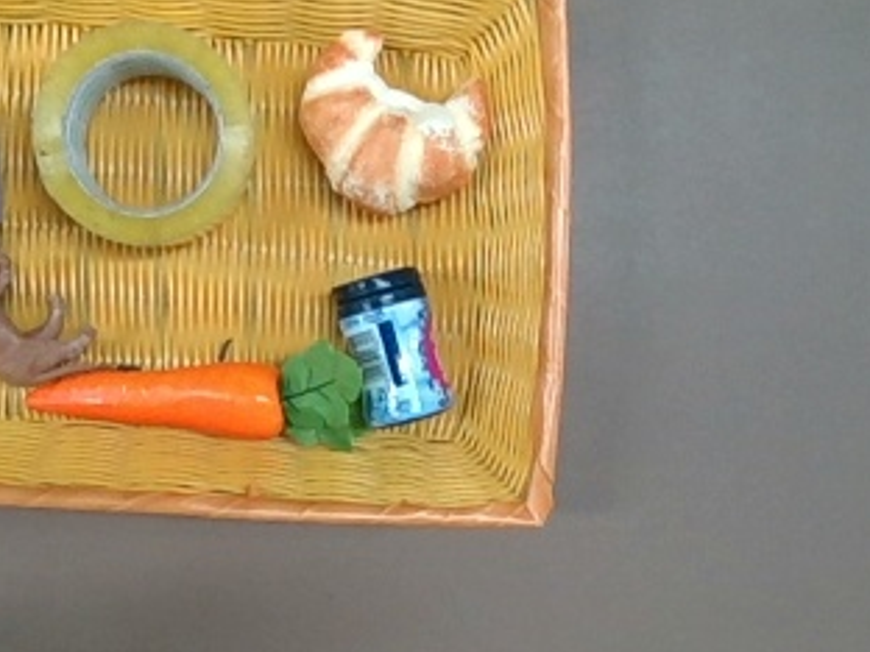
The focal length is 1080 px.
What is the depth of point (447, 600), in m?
0.623
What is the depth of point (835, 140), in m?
0.600
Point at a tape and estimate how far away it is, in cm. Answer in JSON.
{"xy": [115, 54], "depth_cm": 55.6}
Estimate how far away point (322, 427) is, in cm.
57.5
